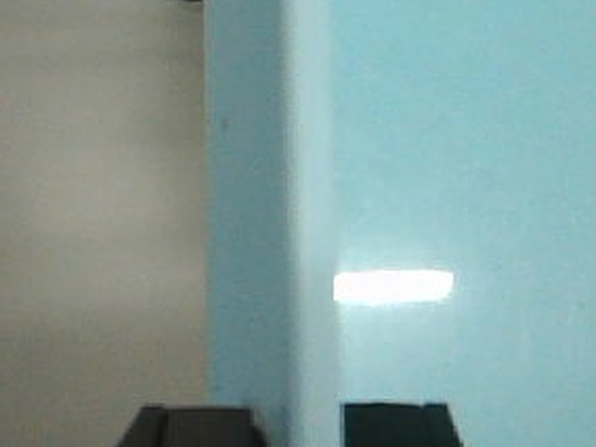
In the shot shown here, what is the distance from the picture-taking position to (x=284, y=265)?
109mm

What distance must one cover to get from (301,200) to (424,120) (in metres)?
0.12

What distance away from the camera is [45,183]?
1.81 metres

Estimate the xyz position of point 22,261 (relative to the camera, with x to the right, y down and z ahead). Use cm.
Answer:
(-45.0, 6.2, 168.0)

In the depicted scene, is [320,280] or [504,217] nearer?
[320,280]

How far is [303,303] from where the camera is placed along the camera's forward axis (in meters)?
0.10

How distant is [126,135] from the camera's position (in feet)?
6.40

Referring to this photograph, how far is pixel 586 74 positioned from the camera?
0.22 m

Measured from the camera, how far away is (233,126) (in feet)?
0.56

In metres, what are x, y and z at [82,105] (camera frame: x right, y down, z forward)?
(-0.420, -0.229, 2.000)

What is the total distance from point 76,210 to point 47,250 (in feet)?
0.34

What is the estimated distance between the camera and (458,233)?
21.1 centimetres

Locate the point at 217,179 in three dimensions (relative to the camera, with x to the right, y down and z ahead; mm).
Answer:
(-16, -8, 197)

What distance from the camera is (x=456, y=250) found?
21.0 centimetres

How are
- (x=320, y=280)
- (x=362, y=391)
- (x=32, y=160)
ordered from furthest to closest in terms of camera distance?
1. (x=32, y=160)
2. (x=362, y=391)
3. (x=320, y=280)

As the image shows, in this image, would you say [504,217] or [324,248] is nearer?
[324,248]

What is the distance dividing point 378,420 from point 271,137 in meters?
0.04

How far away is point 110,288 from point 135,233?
0.13 meters

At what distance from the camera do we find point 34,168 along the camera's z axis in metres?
1.85

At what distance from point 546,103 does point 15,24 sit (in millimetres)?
2080

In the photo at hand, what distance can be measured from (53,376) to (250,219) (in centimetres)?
143.1

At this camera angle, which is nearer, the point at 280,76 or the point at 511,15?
the point at 280,76

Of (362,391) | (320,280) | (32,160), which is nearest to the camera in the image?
(320,280)
